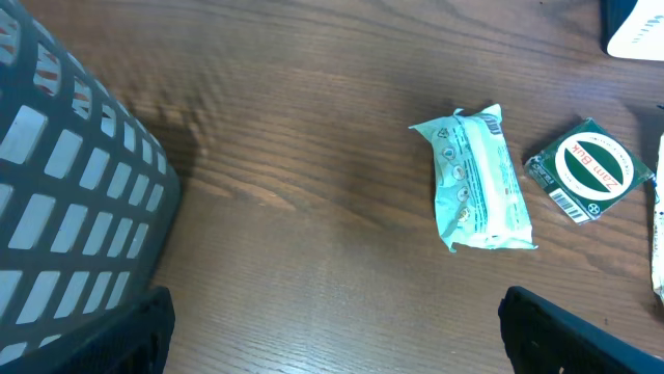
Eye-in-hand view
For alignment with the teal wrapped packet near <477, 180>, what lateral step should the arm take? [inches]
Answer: 4.3 inches to the right.
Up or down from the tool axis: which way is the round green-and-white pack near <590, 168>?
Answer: Down.
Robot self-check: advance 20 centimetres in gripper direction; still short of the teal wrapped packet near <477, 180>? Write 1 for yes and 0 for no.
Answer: 0
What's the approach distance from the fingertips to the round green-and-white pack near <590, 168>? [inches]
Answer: 6.7 inches.
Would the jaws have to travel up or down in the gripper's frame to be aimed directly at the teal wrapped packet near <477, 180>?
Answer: Down.
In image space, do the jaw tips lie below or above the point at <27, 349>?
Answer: Above.
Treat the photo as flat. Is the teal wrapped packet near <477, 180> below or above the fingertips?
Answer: Above.
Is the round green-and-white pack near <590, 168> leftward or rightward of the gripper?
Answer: Right.
